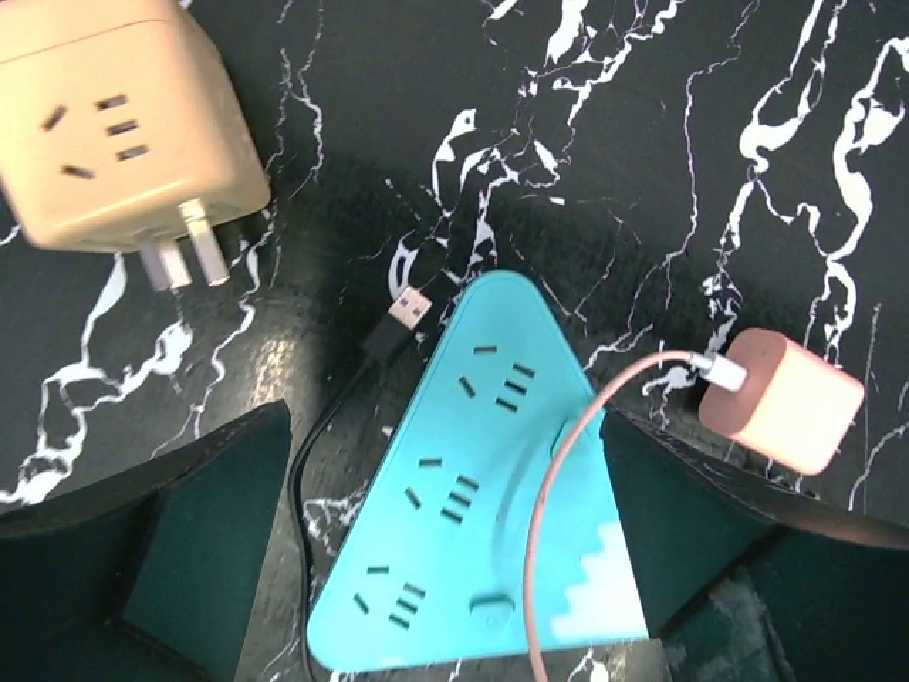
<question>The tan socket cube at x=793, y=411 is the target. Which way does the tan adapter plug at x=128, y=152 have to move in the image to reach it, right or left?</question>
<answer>right</answer>
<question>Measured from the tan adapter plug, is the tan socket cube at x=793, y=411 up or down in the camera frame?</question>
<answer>down</answer>
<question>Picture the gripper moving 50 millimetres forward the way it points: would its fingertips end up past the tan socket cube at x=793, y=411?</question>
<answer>Yes.</answer>
